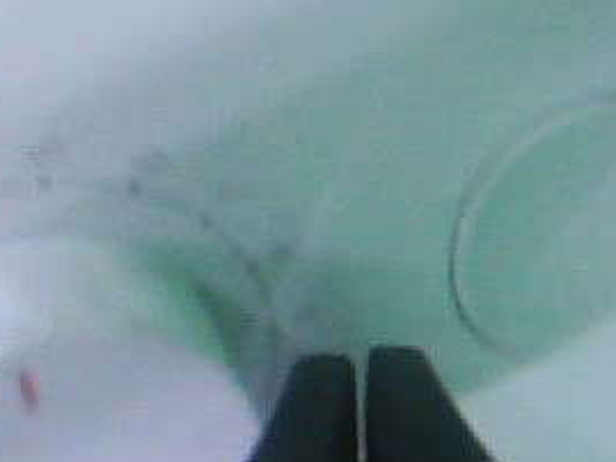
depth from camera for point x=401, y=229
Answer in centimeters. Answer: 11.8 centimeters
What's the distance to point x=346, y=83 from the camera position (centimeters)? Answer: 10.8 centimeters
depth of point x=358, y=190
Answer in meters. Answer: 0.114 meters
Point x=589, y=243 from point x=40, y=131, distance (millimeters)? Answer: 62 millimeters
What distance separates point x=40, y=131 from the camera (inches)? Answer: 3.9 inches
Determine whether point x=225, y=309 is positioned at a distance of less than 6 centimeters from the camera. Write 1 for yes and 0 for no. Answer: 0
